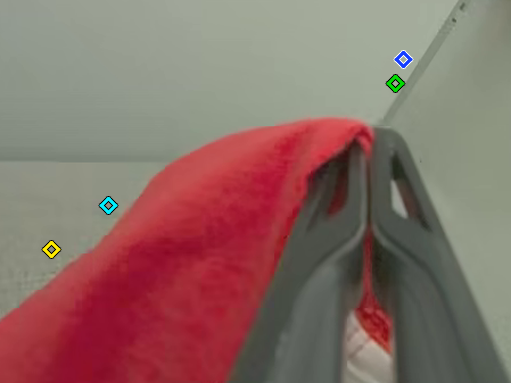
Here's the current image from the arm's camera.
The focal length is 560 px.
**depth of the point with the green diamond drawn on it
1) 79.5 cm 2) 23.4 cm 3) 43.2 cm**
1) 79.5 cm

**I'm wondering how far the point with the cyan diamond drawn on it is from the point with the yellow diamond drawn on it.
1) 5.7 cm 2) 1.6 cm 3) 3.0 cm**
1) 5.7 cm

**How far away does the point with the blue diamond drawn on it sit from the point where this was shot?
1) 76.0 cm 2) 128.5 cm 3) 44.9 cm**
1) 76.0 cm

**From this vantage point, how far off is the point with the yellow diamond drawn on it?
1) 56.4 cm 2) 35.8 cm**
2) 35.8 cm

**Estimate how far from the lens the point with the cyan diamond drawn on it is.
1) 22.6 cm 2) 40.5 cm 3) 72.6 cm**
2) 40.5 cm

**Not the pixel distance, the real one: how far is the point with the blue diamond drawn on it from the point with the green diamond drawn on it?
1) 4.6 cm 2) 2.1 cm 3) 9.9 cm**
1) 4.6 cm

